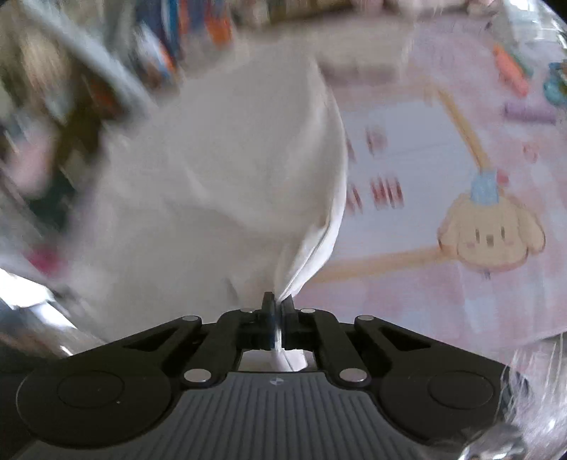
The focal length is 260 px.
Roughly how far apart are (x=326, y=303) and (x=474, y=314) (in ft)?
0.40

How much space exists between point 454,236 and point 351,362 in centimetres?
17.8

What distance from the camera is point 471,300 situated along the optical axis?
155 millimetres

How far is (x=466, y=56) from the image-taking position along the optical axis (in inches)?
9.28

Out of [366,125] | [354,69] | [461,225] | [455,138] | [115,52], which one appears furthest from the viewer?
[115,52]

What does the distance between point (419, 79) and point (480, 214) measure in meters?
0.20

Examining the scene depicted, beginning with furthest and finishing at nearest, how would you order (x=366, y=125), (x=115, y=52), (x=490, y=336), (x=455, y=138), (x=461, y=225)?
(x=115, y=52)
(x=366, y=125)
(x=455, y=138)
(x=461, y=225)
(x=490, y=336)

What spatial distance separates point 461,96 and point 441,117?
51 mm

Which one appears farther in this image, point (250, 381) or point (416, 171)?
point (416, 171)

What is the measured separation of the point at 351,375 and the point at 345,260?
171 mm

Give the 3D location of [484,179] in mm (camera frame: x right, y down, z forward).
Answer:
(191, -51, 181)

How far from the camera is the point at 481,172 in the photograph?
0.604 feet

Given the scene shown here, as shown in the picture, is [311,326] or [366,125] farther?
[366,125]

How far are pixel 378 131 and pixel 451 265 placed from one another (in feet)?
0.54

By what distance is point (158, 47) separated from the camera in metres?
0.51

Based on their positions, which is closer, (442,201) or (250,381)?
(250,381)

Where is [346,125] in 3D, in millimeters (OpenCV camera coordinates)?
(83, -129, 284)

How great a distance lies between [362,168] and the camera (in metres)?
0.25

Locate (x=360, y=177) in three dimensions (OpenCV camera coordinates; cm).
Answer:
(8.3, -5.7, 24.7)

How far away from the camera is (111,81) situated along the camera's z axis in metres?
0.53

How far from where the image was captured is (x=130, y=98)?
0.59 m

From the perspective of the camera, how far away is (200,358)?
62mm

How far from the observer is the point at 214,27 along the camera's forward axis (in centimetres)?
49.0
